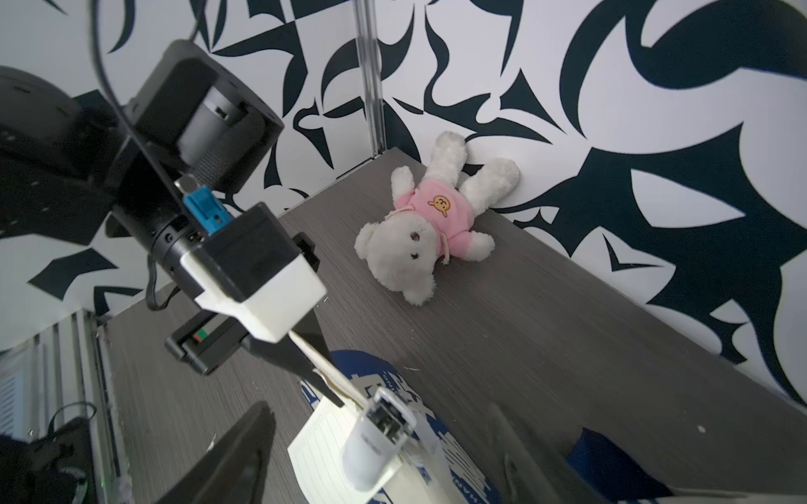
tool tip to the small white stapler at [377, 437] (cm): 4.8
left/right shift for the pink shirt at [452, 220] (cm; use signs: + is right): 10.3
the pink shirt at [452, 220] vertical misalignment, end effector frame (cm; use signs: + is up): -7.8
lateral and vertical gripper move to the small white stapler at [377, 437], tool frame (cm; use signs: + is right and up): (-0.6, -4.3)
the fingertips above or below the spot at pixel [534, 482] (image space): above
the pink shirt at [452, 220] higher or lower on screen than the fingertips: higher
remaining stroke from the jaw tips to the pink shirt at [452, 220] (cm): 39.1
